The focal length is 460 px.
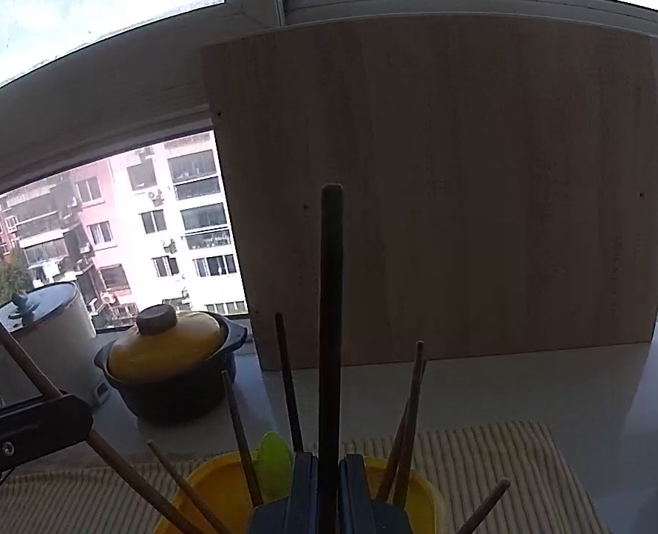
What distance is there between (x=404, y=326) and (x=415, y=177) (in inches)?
7.10

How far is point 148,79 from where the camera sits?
495 mm

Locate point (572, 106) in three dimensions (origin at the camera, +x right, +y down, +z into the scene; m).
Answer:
(0.274, -0.194, 0.444)

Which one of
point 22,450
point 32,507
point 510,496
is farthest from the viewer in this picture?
point 32,507

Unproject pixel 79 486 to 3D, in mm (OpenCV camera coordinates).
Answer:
(-274, 228, 397)

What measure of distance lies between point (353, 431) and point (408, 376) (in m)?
0.115

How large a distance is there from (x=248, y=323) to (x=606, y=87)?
1.916 feet

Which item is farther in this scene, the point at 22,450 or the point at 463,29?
the point at 463,29

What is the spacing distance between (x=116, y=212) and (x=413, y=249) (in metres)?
0.437

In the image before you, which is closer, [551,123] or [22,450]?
[22,450]

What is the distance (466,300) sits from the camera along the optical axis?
0.531 meters

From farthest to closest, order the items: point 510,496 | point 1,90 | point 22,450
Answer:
point 1,90
point 510,496
point 22,450

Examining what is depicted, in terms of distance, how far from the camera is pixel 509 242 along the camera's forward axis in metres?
0.503

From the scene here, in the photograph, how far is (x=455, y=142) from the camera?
47.3 centimetres

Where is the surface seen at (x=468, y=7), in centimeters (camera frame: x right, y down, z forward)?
(17.0, -33.1, 48.3)

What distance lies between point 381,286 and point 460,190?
5.69 inches

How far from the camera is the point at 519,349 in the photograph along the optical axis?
54.5 cm

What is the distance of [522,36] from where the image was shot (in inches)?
16.79

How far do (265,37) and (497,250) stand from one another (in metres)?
0.355

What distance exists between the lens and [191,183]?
0.613 meters

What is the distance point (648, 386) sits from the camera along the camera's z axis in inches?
17.34

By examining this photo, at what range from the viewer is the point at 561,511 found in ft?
1.019
